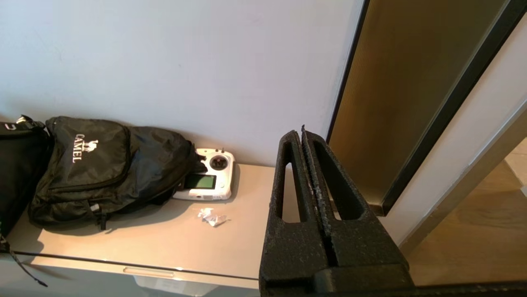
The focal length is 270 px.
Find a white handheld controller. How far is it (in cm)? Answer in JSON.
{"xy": [206, 186], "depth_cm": 71.6}
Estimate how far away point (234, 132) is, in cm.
75.1
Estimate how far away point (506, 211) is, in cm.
172.4
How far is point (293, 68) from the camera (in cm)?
58.6
